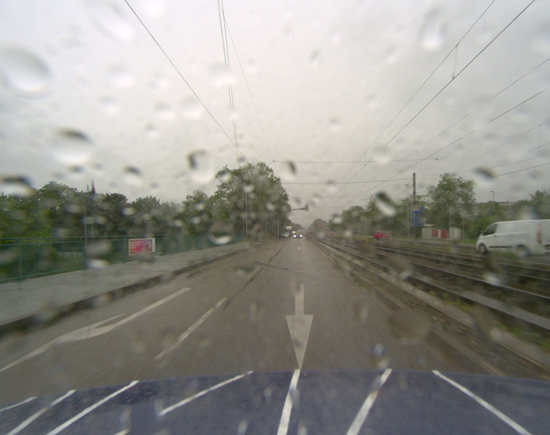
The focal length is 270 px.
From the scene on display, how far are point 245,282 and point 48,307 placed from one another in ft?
15.9

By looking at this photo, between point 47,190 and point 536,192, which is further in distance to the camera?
point 47,190

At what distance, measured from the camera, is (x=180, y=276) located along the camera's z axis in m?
11.1

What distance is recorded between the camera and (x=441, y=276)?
8.55m

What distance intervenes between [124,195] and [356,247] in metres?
77.6

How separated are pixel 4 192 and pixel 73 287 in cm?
3394

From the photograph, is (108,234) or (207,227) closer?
(207,227)

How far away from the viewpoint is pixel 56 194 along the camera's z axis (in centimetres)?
8146

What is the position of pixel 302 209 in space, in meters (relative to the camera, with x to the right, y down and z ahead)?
(5.33, -1.36, 50.41)

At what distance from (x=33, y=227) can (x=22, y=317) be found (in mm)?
35340

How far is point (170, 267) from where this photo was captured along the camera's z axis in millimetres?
12919

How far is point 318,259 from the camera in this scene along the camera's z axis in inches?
597

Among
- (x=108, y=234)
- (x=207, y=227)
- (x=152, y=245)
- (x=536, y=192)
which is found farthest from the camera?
(x=108, y=234)

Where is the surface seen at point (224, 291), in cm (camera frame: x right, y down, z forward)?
(-143, 216, 787)

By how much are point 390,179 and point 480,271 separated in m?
39.0

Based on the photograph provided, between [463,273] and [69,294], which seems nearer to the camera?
[69,294]

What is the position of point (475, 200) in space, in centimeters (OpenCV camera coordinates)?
(4205, -350, 5311)

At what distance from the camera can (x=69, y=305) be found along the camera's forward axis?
6.44 m

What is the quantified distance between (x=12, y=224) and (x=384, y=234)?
43900 mm

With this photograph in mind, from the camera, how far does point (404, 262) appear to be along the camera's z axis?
43.3 feet

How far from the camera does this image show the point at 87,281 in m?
9.56

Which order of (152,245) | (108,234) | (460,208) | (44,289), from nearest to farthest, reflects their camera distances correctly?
1. (44,289)
2. (152,245)
3. (460,208)
4. (108,234)

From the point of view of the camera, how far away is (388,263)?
42.5 ft
